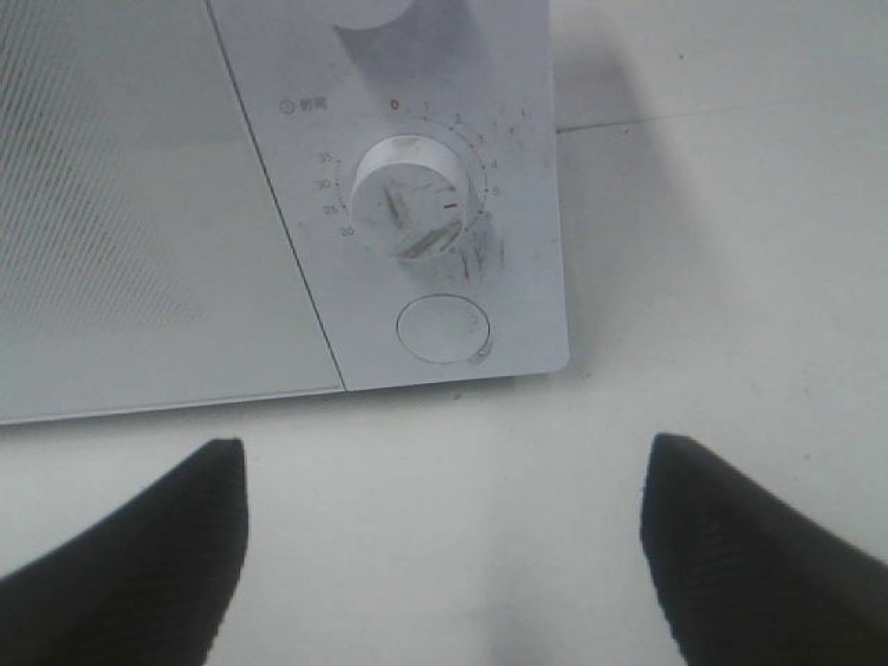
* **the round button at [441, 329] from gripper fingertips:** 14.5 cm
